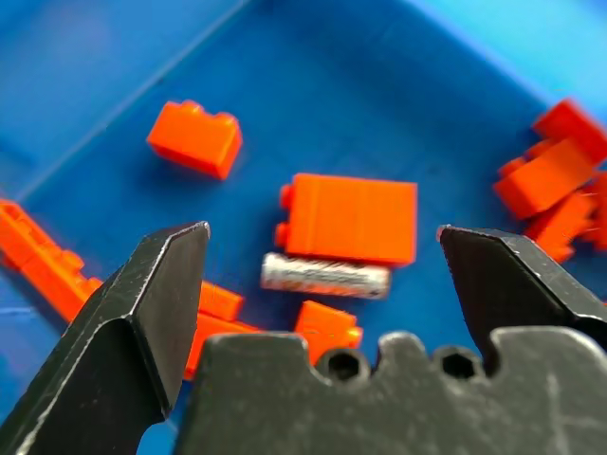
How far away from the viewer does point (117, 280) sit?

0.07 m

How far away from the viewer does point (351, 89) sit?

0.18 m

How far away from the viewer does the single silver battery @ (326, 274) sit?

0.14 m

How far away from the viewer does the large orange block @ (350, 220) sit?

0.14 m

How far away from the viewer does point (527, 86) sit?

0.18 m

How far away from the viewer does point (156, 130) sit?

0.16 m

